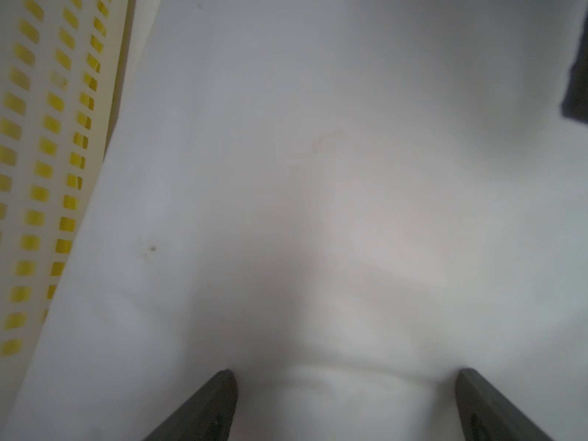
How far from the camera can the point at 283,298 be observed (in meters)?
0.10

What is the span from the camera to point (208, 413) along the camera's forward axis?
77 mm

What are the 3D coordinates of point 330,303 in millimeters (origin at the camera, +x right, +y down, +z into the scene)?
(15, 31, 98)

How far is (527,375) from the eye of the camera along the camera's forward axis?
0.263 feet

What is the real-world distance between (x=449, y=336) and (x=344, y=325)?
1.57 inches

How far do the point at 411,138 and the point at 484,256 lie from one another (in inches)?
2.04

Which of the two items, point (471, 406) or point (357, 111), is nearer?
point (471, 406)

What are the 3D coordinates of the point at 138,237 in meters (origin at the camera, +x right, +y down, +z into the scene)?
(-0.069, 0.007, 0.120)

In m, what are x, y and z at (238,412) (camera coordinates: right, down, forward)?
(-0.022, 0.074, 0.103)

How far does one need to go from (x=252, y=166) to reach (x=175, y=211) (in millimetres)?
40

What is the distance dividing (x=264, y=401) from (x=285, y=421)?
0.036 ft

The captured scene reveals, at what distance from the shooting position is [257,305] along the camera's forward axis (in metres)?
0.11

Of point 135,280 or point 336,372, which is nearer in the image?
point 336,372

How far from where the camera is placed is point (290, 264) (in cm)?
10.4

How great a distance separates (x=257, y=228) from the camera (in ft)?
0.36

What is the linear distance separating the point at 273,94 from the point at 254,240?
0.06 m

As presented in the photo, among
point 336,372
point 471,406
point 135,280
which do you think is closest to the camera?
point 471,406

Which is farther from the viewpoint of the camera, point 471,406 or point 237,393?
point 237,393

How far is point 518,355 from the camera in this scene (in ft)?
0.27

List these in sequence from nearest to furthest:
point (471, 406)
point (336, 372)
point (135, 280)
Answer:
point (471, 406) → point (336, 372) → point (135, 280)

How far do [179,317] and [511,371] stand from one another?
0.13m

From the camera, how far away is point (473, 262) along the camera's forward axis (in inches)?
3.43

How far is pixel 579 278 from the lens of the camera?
78mm
